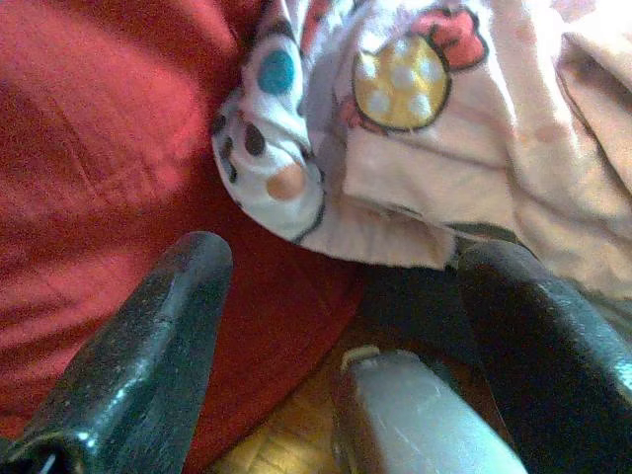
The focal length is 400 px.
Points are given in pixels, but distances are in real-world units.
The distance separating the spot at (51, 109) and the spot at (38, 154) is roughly 1.9 cm.
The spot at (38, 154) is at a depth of 15.2 cm.
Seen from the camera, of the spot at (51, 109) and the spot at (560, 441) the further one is the spot at (51, 109).
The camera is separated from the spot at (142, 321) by 6.3 cm.
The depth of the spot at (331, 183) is 25.8 cm.
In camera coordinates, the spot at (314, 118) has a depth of 25.2 cm.
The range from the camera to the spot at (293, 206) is 25.1 cm.
